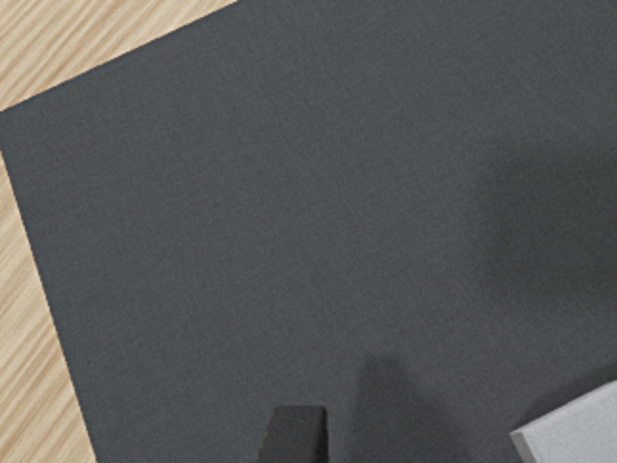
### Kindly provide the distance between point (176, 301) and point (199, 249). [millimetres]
17 mm

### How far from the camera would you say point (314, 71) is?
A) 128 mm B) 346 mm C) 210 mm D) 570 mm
C)

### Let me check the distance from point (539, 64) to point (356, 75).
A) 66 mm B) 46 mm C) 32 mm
A)

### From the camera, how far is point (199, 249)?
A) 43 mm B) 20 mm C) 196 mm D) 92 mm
C)

